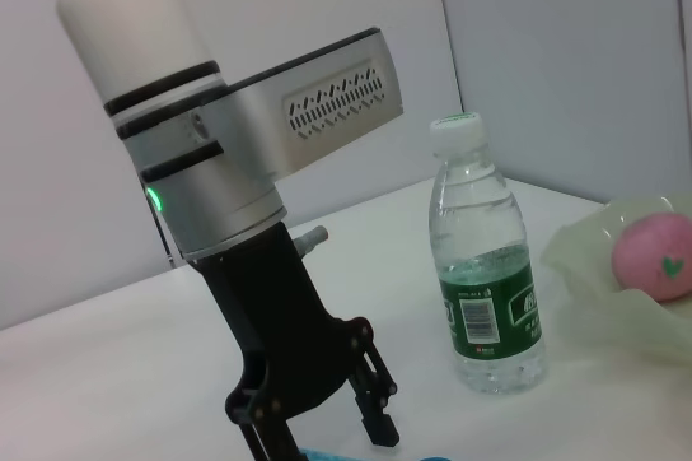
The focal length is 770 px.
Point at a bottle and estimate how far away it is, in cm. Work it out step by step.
Pixel: (491, 283)
Opposite edges: (452, 117), (510, 391)
Size in pixels = sqrt((510 - 452)**2 + (391 - 117)**2) = 280 px
Physical size ~ 17.8 cm
Distance from the camera = focal length * physical size / size in pixels = 770 * 17.8 / 280 = 49.0 cm
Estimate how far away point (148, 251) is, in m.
0.88
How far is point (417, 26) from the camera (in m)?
0.95
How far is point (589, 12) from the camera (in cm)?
71.7
